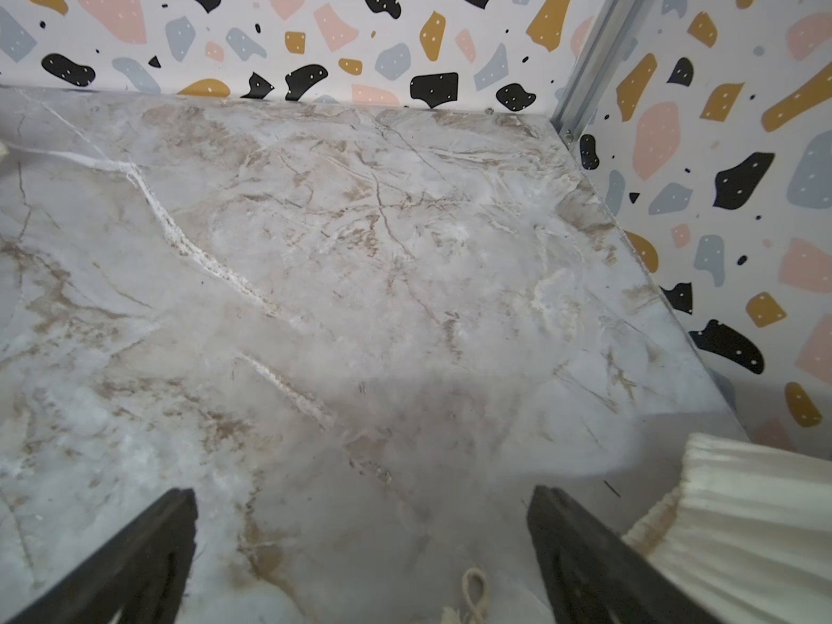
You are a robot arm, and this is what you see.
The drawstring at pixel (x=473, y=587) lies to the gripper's right.
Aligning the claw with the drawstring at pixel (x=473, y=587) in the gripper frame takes 0.046 m right and 0.087 m down.
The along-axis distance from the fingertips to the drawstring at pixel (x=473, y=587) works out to 0.026 m.
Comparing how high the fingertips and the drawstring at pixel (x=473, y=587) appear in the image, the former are higher.
